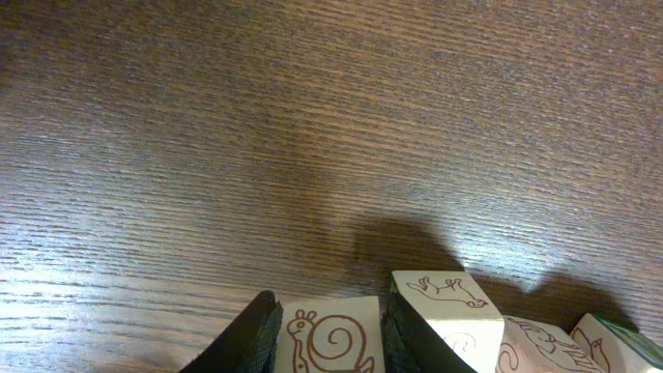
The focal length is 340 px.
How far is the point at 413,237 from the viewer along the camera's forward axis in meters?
0.128

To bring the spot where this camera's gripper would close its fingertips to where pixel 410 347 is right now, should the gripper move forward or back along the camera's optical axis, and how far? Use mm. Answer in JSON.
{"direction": "back", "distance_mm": 29}

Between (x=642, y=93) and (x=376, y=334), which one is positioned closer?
(x=376, y=334)

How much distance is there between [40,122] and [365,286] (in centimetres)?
13.0

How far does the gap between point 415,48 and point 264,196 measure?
0.237ft

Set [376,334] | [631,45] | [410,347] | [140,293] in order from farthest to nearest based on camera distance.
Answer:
[140,293]
[631,45]
[376,334]
[410,347]

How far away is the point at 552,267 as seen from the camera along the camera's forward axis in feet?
0.435

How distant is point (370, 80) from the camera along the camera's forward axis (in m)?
0.112

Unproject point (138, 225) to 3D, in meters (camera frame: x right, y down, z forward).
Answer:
(-0.071, 0.015, 0.124)

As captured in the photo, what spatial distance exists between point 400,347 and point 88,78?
0.124 meters

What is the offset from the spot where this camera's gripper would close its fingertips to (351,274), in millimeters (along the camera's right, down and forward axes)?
(9, 0, 37)

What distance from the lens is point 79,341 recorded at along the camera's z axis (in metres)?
0.138

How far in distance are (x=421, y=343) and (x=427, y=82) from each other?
0.270 feet

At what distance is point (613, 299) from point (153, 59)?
19.7 cm

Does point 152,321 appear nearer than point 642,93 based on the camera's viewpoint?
No

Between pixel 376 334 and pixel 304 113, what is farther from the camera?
pixel 304 113

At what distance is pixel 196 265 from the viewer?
0.129 meters

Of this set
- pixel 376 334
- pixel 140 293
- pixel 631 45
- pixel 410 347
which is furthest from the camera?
pixel 140 293

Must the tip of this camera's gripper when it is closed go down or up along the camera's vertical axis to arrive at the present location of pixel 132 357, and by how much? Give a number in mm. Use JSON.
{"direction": "down", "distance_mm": 38}

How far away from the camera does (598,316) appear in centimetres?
13.8

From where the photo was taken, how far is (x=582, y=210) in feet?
0.414

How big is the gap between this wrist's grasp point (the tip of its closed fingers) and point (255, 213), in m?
0.047

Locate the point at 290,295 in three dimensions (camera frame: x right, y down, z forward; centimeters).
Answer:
(-1.5, 4.4, 13.4)

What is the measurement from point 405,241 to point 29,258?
0.472ft

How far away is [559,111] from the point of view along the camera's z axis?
0.381 feet

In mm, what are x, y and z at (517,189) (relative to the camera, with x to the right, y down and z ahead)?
(70, 1, 123)

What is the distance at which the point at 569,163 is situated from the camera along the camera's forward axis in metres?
0.121
